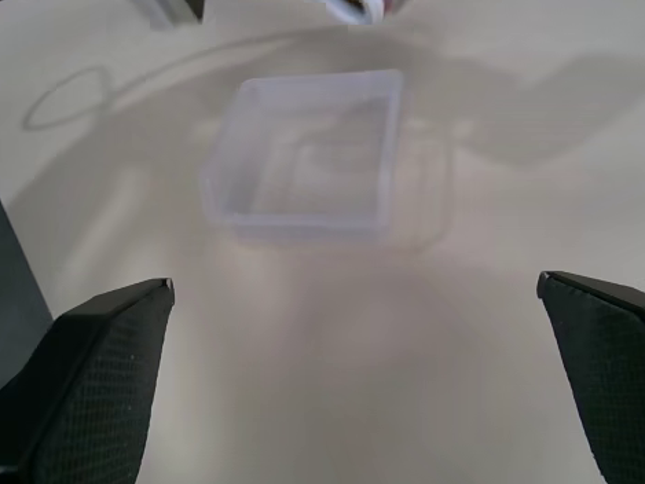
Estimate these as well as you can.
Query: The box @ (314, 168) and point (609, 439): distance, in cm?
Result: Approx. 27.6 centimetres
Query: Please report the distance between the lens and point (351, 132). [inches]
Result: Approx. 14.1 inches
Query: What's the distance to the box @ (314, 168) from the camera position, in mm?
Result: Approx. 341 millimetres
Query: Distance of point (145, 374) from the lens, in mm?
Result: Approx. 87 millimetres
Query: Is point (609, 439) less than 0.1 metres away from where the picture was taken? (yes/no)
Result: Yes
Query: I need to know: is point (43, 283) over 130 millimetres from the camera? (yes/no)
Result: Yes
